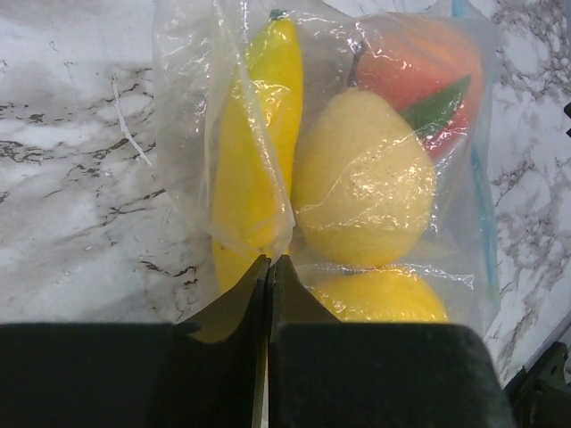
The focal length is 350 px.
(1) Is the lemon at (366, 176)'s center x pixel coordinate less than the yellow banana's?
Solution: no
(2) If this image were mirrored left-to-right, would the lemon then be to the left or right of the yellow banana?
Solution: left
